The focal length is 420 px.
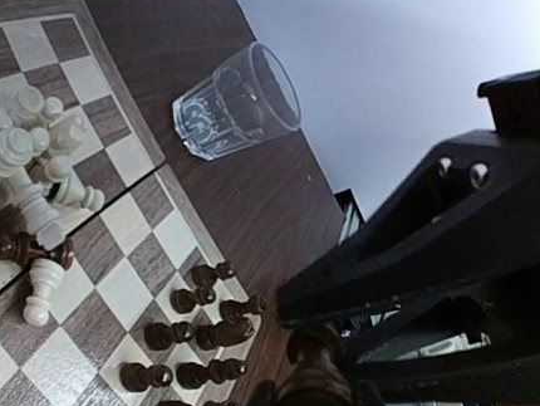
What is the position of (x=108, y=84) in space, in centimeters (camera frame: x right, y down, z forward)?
(-10.7, -7.6, 25.8)

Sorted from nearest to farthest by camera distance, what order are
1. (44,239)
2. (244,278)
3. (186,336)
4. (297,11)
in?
(44,239), (186,336), (244,278), (297,11)

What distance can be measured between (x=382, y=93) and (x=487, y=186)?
1.933 feet

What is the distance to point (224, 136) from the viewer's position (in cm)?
35.0

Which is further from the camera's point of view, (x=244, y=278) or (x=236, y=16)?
(x=236, y=16)

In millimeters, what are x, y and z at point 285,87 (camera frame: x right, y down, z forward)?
(14, -107, 384)

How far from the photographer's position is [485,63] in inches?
22.45

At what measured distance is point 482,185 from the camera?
0.292ft

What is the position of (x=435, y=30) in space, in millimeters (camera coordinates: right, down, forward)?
(249, -263, 575)

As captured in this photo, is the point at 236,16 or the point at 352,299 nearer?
the point at 352,299

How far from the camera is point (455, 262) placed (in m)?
0.088

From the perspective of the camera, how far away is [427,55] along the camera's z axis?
59.3 centimetres

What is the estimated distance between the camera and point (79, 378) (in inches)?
6.85

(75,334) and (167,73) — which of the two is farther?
(167,73)

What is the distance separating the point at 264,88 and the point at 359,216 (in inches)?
17.02

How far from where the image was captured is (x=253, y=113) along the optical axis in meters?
0.326

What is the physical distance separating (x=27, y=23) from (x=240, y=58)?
0.168 metres

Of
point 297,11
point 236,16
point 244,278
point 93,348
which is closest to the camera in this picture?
point 93,348

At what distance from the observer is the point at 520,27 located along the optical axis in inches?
20.85

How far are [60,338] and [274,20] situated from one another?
592 mm

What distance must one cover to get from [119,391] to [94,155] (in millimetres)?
130

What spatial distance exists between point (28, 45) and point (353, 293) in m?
0.220

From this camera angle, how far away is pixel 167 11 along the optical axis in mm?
402
